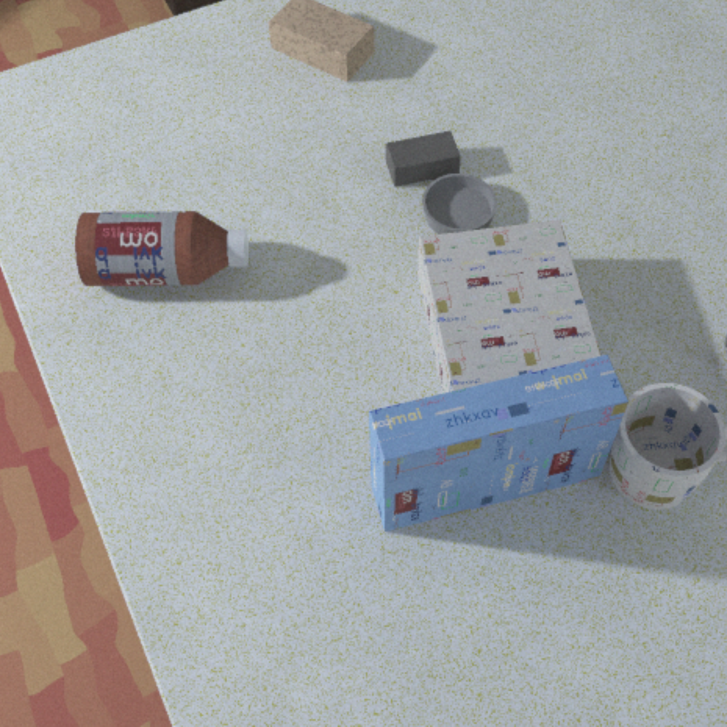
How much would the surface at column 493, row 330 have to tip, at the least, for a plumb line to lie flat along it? 90°.
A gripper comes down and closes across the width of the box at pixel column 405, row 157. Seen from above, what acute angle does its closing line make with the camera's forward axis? 14°.
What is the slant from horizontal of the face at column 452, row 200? 0°.
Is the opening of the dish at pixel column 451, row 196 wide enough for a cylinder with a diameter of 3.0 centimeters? Yes.
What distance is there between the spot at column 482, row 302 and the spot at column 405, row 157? 17.8 centimeters.
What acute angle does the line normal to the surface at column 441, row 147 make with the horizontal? 90°.
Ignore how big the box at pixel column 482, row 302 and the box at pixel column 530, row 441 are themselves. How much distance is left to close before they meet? 1.2 centimeters.
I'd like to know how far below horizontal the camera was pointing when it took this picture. 59°.
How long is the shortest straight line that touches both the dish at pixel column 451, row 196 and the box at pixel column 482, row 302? 2.8 centimeters.
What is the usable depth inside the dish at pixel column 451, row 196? 1.1 centimeters.
